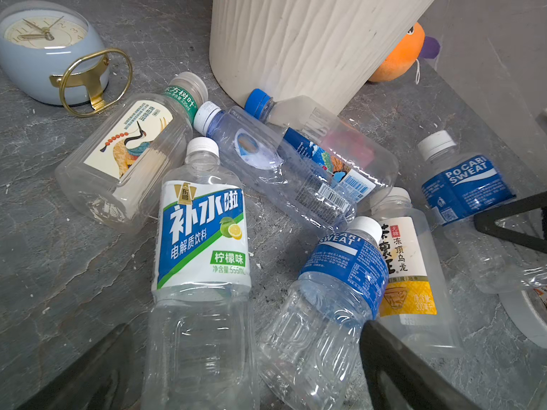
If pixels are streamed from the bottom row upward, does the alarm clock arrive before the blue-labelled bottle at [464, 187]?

no

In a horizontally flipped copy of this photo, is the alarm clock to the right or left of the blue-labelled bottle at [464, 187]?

right

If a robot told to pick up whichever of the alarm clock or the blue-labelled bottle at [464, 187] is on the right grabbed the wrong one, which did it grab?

the alarm clock

